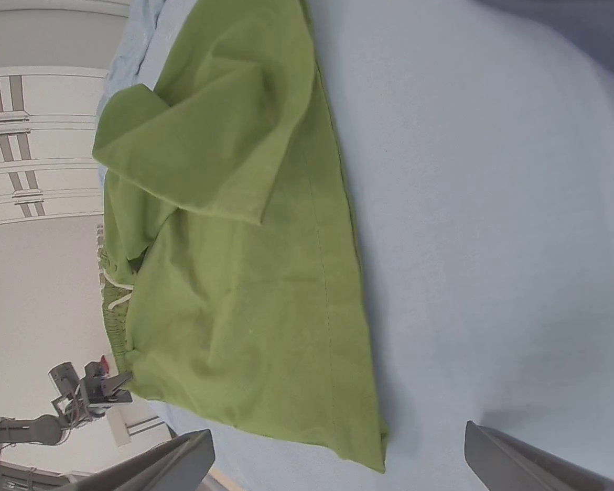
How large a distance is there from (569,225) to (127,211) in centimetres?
32.1

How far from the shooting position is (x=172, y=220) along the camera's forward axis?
0.243 m

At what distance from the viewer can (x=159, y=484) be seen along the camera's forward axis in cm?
4.7

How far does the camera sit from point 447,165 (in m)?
0.088

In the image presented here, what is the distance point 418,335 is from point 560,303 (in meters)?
0.052

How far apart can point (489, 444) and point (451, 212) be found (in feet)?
0.253

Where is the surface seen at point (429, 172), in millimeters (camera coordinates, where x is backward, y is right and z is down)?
(-93, 43, -28)

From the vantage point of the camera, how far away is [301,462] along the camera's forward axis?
5.93 inches

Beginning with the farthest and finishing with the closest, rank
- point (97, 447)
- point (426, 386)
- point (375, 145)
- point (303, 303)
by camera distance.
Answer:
point (97, 447) → point (303, 303) → point (375, 145) → point (426, 386)

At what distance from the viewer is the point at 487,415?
0.071 metres

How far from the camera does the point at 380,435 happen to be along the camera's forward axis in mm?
99

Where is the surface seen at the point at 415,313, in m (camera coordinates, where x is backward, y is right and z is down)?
(-0.096, 0.041, 0.025)

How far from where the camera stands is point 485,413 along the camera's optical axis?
0.072 metres

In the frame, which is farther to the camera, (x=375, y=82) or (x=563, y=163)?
(x=375, y=82)

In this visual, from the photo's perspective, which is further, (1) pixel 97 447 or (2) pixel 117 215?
(1) pixel 97 447

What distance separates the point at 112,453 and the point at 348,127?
3710 millimetres

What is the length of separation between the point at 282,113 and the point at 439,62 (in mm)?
81

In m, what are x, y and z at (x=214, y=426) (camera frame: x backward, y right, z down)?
(-0.269, -0.115, 0.207)

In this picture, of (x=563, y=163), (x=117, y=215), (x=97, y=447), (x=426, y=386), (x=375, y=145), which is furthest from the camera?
(x=97, y=447)

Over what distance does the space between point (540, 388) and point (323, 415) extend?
0.098 metres

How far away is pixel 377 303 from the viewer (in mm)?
109

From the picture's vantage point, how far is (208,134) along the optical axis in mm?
141

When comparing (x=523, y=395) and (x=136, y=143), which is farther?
(x=136, y=143)
